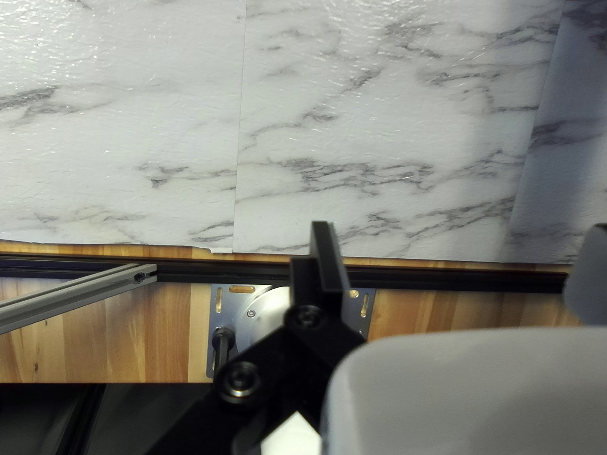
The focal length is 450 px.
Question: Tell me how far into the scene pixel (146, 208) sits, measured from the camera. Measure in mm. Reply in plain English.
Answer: Somewhere near 446 mm.

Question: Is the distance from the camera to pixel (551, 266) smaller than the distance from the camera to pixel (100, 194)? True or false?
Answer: False.

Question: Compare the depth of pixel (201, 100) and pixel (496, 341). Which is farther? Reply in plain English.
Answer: Pixel (201, 100) is further.

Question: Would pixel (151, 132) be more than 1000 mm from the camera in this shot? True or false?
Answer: False.

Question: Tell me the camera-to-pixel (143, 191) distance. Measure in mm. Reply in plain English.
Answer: Looks like 440 mm.

